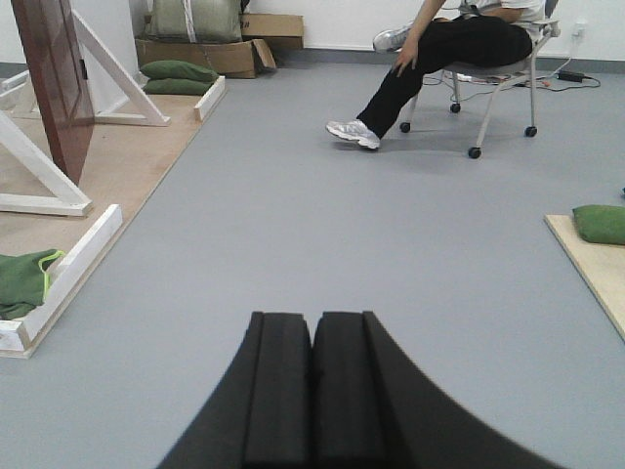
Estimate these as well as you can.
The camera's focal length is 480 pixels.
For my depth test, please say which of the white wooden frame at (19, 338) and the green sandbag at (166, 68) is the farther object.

the green sandbag

